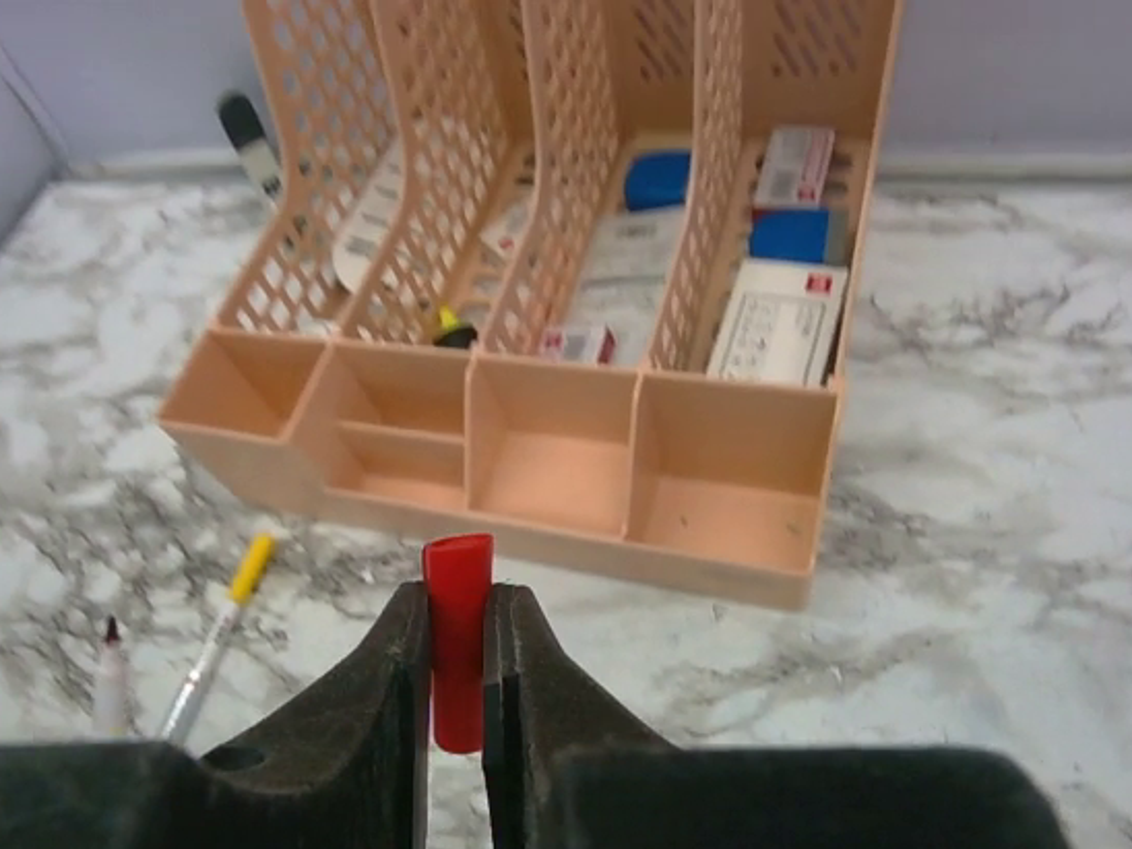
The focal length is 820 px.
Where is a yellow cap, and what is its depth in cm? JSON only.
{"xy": [261, 548], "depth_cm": 45.7}
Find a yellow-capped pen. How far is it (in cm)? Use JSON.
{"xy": [189, 703], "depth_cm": 42.4}
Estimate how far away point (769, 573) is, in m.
0.350
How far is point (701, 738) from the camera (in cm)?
36.0
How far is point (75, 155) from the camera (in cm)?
75.1
